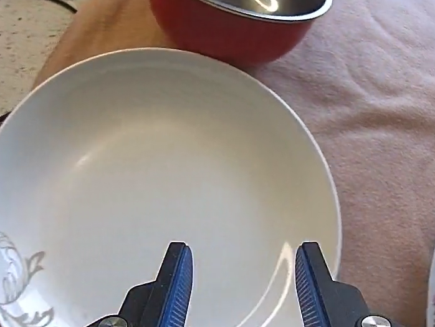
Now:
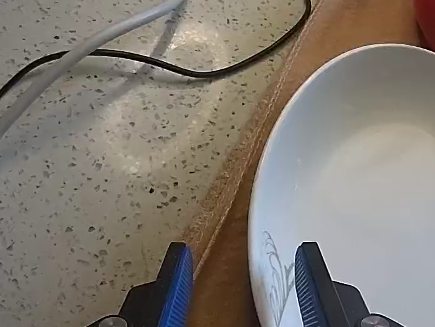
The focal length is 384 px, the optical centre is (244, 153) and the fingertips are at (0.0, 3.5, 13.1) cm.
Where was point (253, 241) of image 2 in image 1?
out of view
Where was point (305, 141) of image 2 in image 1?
[26, 158]
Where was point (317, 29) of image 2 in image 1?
[57, 60]
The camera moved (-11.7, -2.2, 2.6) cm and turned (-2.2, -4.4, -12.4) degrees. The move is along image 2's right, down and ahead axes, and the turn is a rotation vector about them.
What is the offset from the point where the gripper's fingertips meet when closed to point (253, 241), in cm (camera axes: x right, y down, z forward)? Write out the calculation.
In image 1: out of view, so can't triangulate
Estimated depth ≈ 12.4 cm
Right of the camera = (x - centre x) · depth / focal length = (253 - 244) · 12.4 / 384 = 0.3 cm
Down from the camera = (y - centre y) · depth / focal length = (241 - 153) · 12.4 / 384 = 2.8 cm
Offset = (right, down, depth) - fingertips = (0.3, 2.8, 12.4) - (0.0, 3.5, 13.1) = (0.3, -0.7, -0.7) cm
Between the fingers? yes
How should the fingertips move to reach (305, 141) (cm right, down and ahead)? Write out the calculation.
In image 1: (26, 158)
Lens distortion: too large to triangulate
Estimated depth ≈ 15.2 cm
Right of the camera = (x - centre x) · depth / focal length = (305 - 244) · 15.2 / 384 = 2.4 cm
Down from the camera = (y - centre y) · depth / focal length = (141 - 153) · 15.2 / 384 = -0.5 cm
Offset = (right, down, depth) - fingertips = (2.4, -0.5, 15.2) - (0.0, 3.5, 13.1) = (2.4, -4.0, 2.1) cm
Between the fingers? no
